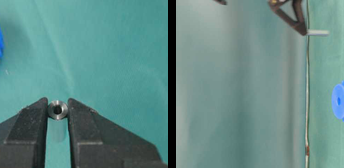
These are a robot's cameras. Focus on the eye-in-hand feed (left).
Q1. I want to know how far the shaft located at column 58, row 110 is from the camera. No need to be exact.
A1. 0.15 m

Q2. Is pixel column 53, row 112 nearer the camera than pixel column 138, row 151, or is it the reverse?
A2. Pixel column 138, row 151

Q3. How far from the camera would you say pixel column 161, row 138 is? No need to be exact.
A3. 0.25 m

